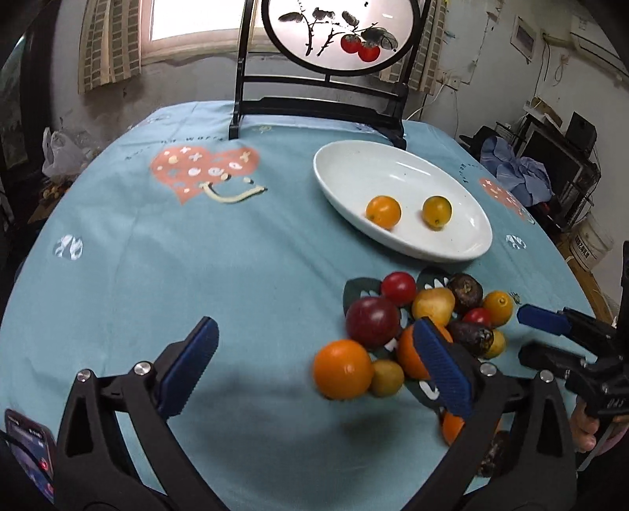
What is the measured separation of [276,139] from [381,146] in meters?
0.177

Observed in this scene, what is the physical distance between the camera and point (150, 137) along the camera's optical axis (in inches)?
12.98

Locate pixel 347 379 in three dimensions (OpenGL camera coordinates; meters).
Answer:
(0.019, -0.074, -0.123)

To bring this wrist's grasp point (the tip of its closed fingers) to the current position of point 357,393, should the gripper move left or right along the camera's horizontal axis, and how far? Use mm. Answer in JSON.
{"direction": "right", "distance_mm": 26}

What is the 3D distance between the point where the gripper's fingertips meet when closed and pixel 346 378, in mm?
44

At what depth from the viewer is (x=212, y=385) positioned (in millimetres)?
128

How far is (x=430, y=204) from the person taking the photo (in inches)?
10.41

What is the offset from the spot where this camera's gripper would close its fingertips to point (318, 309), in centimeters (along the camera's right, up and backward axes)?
(0.3, -1.2, -5.2)

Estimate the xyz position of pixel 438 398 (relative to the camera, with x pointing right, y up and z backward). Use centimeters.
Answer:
(9.5, -11.5, -14.1)

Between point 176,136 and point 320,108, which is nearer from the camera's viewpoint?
point 176,136

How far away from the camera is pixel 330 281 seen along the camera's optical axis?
7.88 inches

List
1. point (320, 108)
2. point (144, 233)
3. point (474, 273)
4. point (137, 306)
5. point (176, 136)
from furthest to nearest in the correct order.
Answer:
1. point (320, 108)
2. point (176, 136)
3. point (474, 273)
4. point (144, 233)
5. point (137, 306)

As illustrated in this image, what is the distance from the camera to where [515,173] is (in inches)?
32.24

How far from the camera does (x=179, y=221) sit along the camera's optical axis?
214 millimetres

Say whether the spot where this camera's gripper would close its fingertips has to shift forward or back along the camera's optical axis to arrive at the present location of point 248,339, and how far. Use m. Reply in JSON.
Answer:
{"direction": "forward", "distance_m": 0.025}

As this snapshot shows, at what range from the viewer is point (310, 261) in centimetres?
21.1

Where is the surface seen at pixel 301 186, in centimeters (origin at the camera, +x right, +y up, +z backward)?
(-1.6, 7.7, -28.9)

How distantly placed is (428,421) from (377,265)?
5.79 inches

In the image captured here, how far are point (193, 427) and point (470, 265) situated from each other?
1.029 ft

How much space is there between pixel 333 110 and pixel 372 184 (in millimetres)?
236

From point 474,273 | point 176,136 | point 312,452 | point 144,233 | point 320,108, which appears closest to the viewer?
point 312,452

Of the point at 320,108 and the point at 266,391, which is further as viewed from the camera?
the point at 320,108

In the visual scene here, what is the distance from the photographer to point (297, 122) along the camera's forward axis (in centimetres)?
46.2

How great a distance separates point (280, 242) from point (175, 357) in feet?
0.515

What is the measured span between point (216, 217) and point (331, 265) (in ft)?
0.405

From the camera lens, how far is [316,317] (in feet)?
0.584

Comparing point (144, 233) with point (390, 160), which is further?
point (390, 160)
